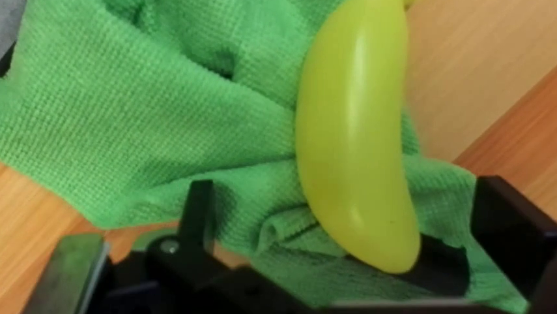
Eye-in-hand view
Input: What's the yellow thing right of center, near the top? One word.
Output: Banana
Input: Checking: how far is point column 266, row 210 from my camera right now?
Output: 6.3 inches
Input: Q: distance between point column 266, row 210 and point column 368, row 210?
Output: 1.4 inches
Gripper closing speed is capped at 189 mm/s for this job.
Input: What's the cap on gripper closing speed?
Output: It's capped at 189 mm/s.
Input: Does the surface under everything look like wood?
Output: Yes, it has a wood-look surface.
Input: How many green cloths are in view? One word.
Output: One
